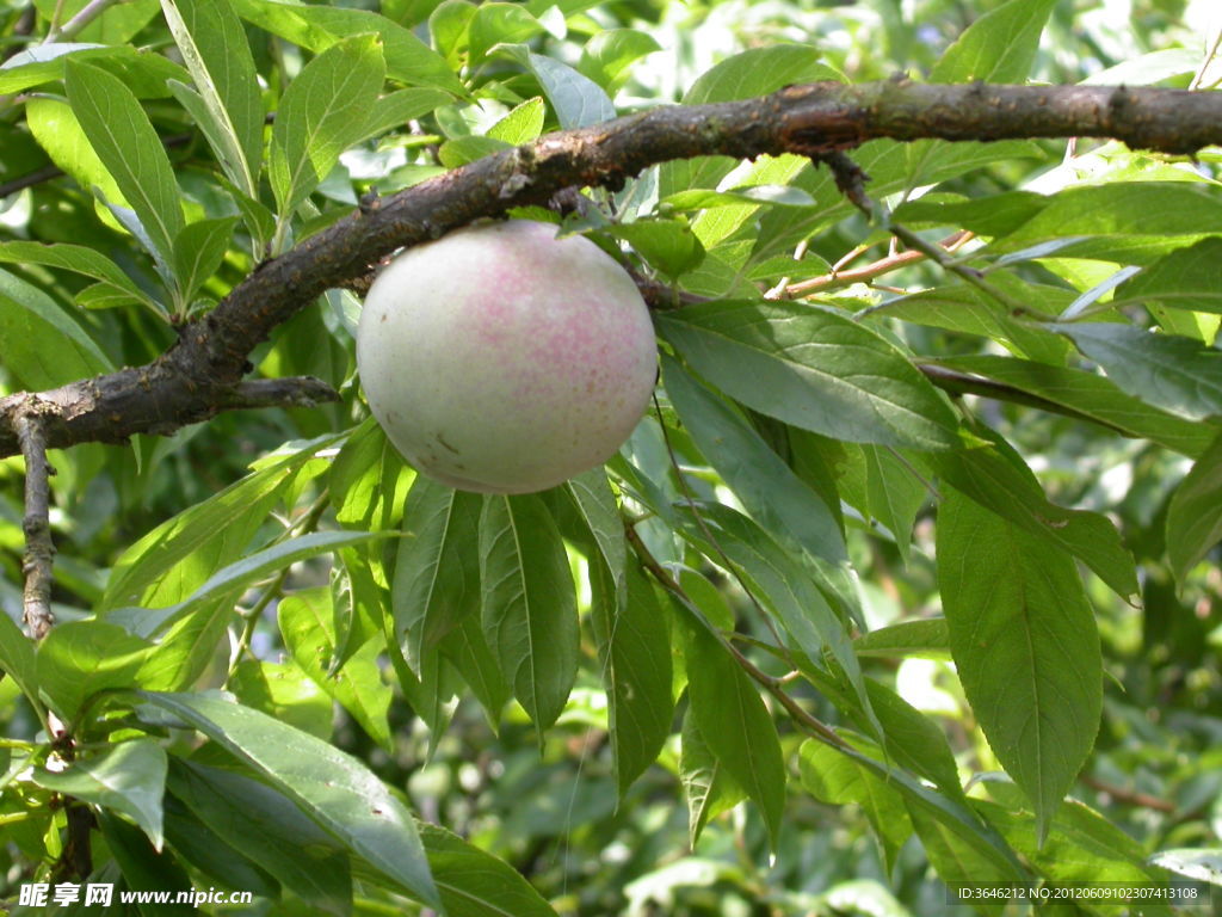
What's the grasp width for the green leaf @ [1020, 647]?
Approximately 2.8 cm

Looking at the small twig @ [36, 523], how wide is it?
Approximately 0.5 cm

Please determine how far apart the green leaf @ [1020, 647] and the unripe plum @ [506, 357] are.
Approximately 12.5 cm

Could you tell me whether the unripe plum @ [506, 357] would fit into a gap 6 cm wide? Write 1 for yes and 0 for no.
1

Estimate depth: the green leaf @ [1020, 647].
Approximately 37.8 cm

Which object has the greater depth, the unripe plum @ [506, 357] or the small twig @ [36, 523]?
The small twig

